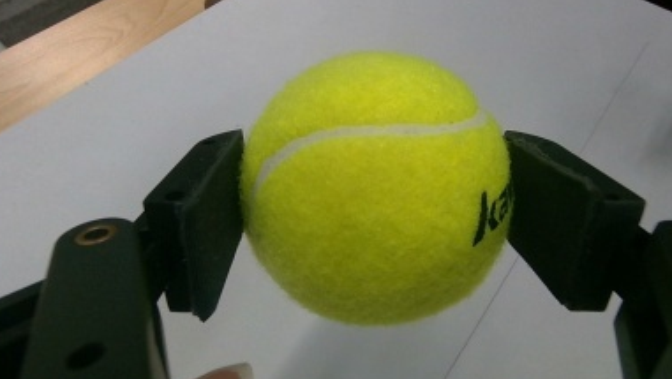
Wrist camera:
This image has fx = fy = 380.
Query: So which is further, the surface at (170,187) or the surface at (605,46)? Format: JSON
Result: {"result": "surface at (605,46)"}
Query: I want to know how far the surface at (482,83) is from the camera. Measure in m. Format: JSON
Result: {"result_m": 0.292}
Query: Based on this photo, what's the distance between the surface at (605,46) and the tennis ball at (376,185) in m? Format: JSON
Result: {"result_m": 0.366}
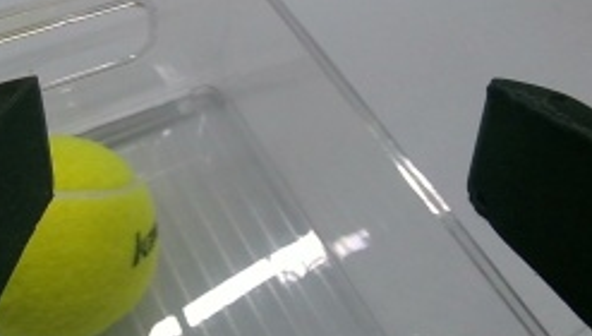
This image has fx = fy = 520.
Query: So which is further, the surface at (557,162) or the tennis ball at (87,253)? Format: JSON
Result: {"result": "tennis ball at (87,253)"}
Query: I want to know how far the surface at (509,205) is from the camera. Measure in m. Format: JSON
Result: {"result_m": 0.096}
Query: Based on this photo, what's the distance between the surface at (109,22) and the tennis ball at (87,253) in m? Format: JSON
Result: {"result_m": 0.162}
